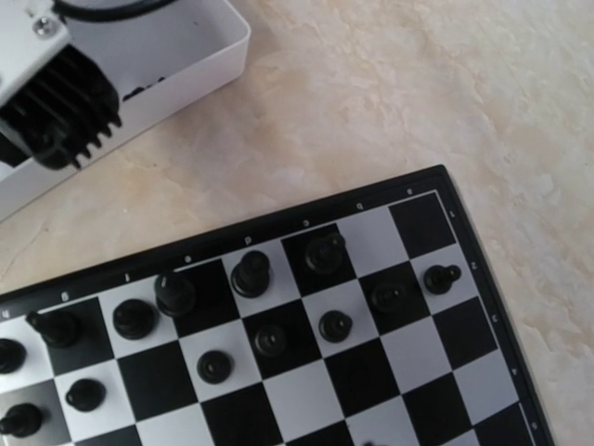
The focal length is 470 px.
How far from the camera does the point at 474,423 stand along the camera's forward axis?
9.06 inches

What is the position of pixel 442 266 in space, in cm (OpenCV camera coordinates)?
(8.2, 2.3, 25.2)

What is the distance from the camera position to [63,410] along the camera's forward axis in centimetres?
20.1

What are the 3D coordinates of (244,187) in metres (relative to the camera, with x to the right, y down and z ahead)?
(-0.027, -0.020, 0.265)

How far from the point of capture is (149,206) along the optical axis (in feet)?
0.830

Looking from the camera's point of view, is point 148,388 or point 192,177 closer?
point 148,388

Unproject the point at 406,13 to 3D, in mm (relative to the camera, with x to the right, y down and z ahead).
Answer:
(83, -153, 324)

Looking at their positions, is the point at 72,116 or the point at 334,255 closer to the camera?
the point at 72,116

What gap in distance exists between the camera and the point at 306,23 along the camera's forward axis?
30.6cm

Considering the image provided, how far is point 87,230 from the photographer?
0.243 meters

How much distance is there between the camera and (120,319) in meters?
0.210

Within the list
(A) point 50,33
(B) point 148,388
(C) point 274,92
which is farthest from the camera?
(C) point 274,92

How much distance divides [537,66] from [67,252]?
35.1cm

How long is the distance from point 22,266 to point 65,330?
0.054 m

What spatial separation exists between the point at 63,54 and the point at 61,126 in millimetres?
23

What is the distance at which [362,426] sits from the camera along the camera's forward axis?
221 millimetres

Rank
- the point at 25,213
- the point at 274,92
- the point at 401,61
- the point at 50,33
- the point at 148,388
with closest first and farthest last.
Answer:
the point at 50,33, the point at 148,388, the point at 25,213, the point at 274,92, the point at 401,61

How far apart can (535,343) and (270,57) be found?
0.799 feet

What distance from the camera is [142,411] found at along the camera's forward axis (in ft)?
0.679

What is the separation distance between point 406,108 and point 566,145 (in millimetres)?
128

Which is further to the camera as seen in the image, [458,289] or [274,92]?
[274,92]

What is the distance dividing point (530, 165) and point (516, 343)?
126 millimetres

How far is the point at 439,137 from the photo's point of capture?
0.296 meters
